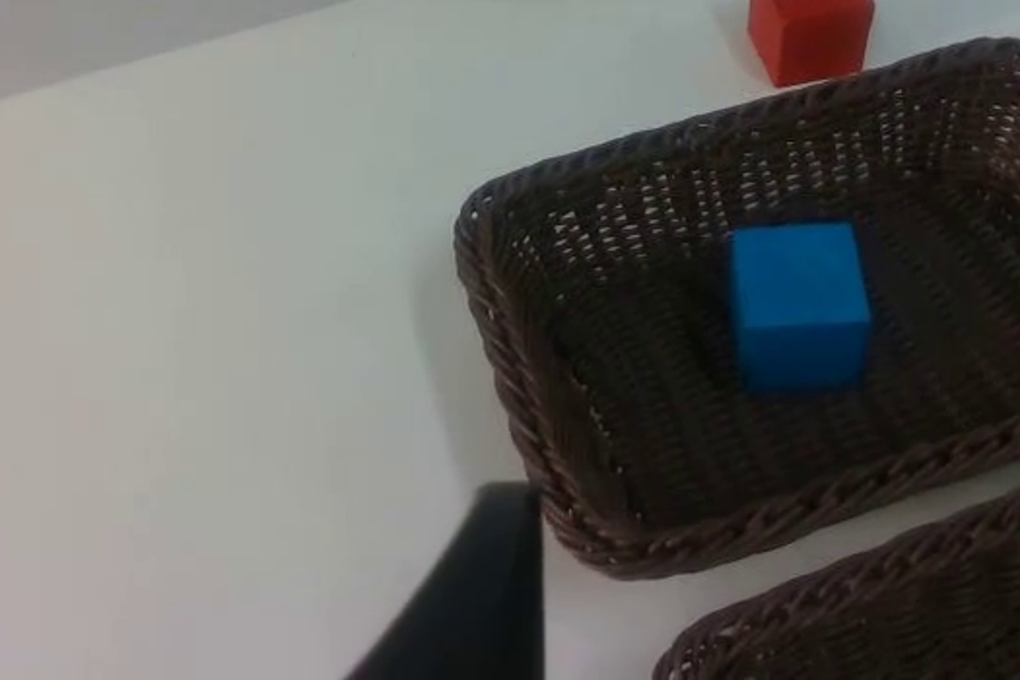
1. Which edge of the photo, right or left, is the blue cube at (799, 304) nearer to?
right
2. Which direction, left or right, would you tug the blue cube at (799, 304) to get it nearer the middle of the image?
left
